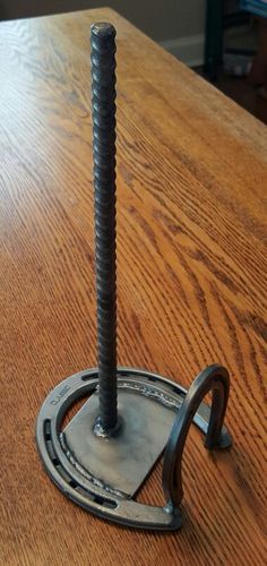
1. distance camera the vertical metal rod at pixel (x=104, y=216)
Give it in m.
0.714 meters
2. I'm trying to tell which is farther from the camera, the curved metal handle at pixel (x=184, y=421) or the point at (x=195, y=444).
The point at (x=195, y=444)
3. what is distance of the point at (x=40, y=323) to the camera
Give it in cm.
94.1 centimeters
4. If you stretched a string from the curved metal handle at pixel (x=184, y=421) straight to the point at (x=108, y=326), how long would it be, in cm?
9.8 centimeters
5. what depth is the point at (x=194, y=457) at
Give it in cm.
81.3 centimeters
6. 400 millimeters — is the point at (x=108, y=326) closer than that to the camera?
No
